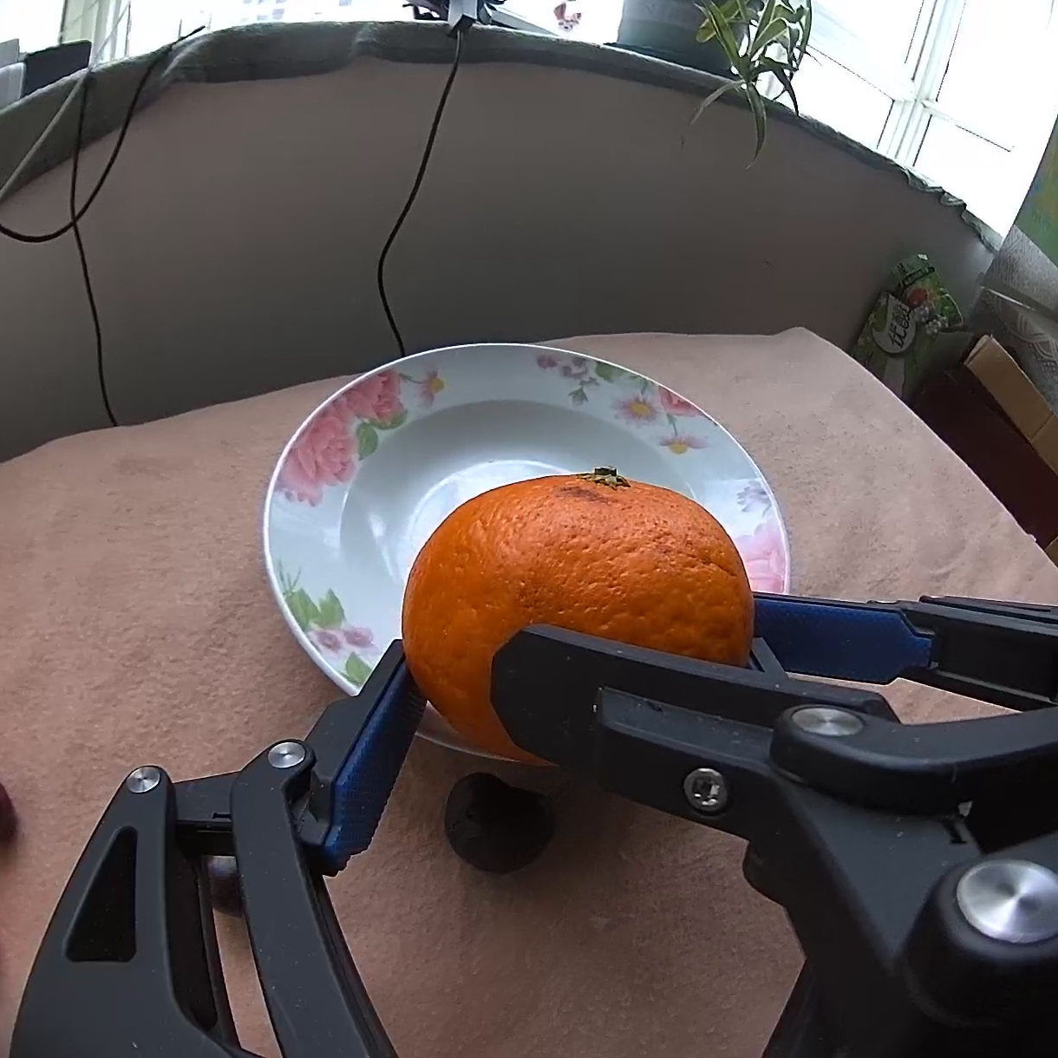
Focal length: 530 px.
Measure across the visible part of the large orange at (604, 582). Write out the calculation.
Actual size ≈ 6.2 cm
Opposite edges: (411, 670), (722, 529)
Size in the image = √((722 - 411)² + (670 - 529)²) = 341 px
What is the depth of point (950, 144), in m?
1.219
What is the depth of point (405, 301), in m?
0.370
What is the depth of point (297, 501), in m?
0.155
